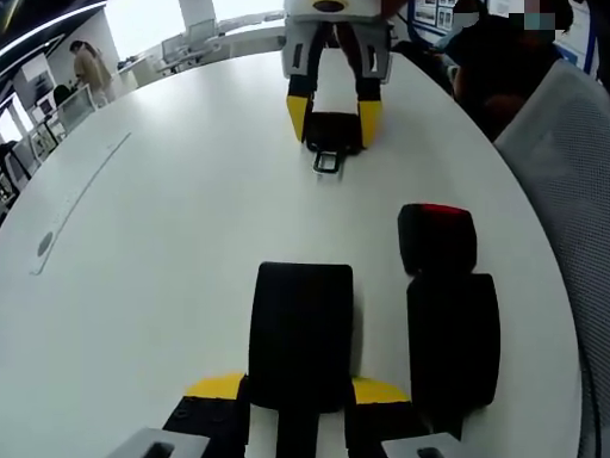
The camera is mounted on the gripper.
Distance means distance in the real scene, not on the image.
dist pixel (x=240, y=242) to pixel (x=396, y=87) = 36.8 centimeters.
pixel (x=396, y=87) distance to camera = 36.2 centimeters.
3D dist pixel (x=266, y=307) to pixel (x=321, y=69) = 47.9 centimeters.
nearer item, pixel (x=240, y=242) vs pixel (x=321, y=69) = Pixel (x=240, y=242).
range to pixel (x=255, y=112) = 31.7 centimeters.
line length pixel (x=255, y=112) to pixel (x=241, y=247) = 22.0 centimeters.
farther target (pixel (x=266, y=307), pixel (x=241, y=247)) = Pixel (x=241, y=247).
